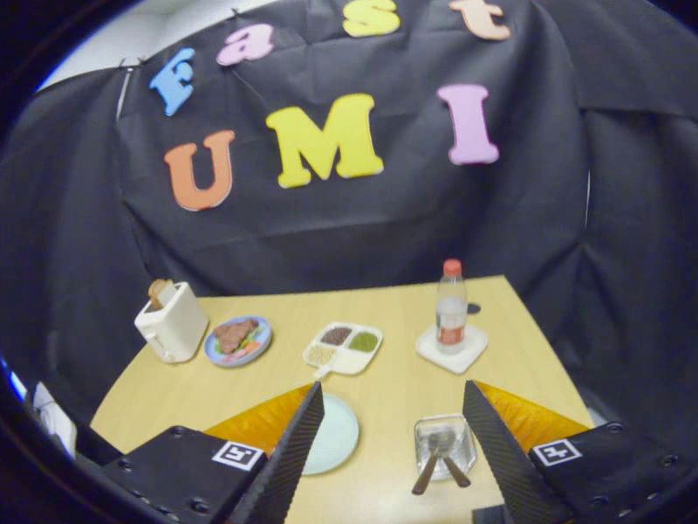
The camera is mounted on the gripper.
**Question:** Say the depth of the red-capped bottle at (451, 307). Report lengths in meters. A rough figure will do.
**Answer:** around 0.48 m

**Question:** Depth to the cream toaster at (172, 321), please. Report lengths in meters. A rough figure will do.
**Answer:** around 0.59 m

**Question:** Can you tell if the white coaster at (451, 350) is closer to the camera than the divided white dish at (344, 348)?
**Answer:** yes

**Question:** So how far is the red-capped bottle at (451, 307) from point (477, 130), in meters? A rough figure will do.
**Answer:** around 0.65 m

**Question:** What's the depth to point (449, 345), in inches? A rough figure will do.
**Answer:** around 20 in

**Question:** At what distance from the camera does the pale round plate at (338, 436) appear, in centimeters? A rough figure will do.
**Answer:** around 38 cm

